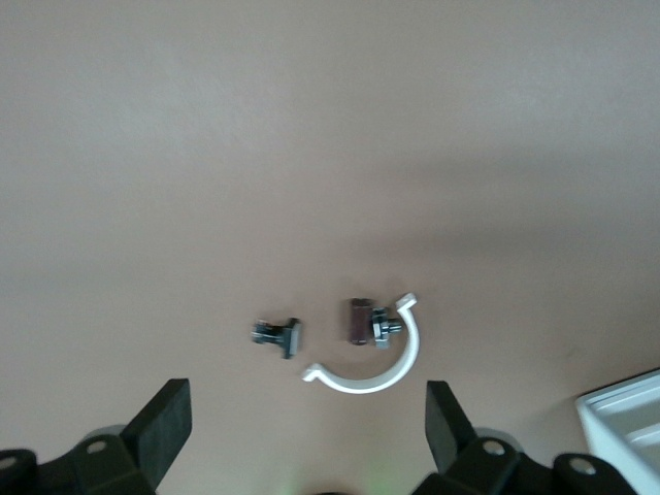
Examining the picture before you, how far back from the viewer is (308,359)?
0.595m

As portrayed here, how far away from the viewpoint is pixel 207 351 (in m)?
0.588

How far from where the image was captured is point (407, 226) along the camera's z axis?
1.778 feet

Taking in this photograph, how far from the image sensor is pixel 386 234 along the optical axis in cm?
54.5

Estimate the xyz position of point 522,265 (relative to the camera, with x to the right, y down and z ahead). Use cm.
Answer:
(26.7, 1.9, 56.1)

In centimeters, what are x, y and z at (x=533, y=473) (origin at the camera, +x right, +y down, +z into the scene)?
(5.2, 5.7, 10.2)

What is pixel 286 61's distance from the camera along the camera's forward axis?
0.482m

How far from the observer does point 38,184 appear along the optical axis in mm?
516

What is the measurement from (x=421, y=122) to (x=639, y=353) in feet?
1.604

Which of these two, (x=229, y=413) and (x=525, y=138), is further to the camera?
(x=229, y=413)

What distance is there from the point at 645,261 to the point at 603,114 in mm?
220

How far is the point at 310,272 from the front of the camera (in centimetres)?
55.8

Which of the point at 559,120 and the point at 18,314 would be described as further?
the point at 18,314

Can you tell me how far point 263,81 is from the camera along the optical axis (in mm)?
488

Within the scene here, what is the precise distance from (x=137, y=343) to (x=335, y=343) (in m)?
0.291

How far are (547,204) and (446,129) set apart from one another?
0.175 metres

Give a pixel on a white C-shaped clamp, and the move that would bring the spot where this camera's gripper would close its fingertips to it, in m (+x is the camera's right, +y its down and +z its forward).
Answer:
(384,381), offset (0.085, 0.128, 0.425)

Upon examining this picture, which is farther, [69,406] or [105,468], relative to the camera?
[69,406]
